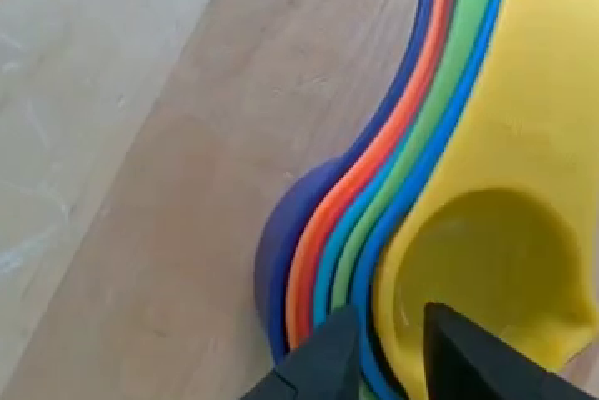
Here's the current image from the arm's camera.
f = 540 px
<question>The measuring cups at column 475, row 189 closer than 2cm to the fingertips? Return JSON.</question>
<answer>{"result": false}</answer>
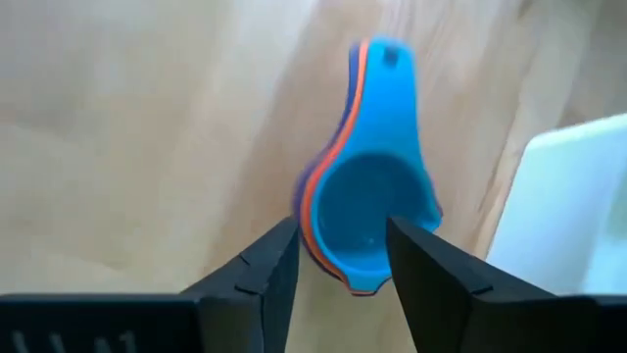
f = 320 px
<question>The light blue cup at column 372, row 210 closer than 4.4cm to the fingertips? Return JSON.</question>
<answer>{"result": false}</answer>
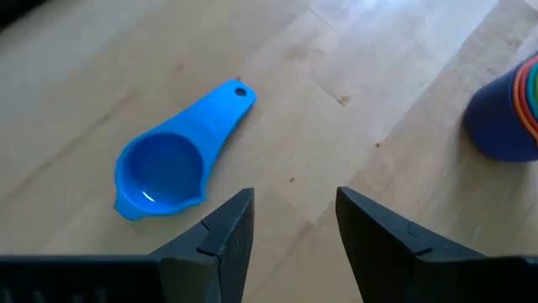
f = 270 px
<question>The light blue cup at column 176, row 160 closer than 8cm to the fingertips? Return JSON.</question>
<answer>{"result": false}</answer>
